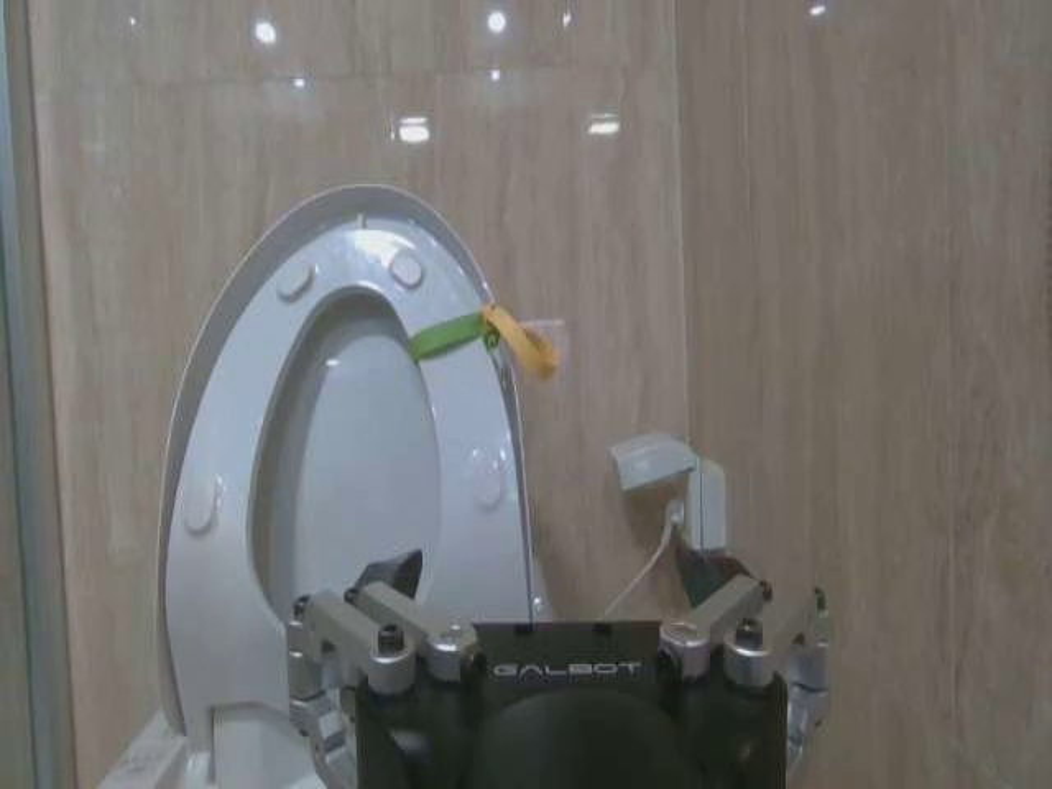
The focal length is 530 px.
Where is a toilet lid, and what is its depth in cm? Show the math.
Pixel: (367, 253)
Edges: (167, 467), (519, 437)
Apparent span = √((519 − 167)² + (467 − 437)²) = 353 px
Actual span ≈ 37.7 cm
Distance from the camera = focal length × actual span / apparent span = 530 × 37.7 / 353 = 56.6 cm
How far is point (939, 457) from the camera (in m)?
0.391
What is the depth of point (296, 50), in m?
0.871
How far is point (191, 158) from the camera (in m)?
0.871
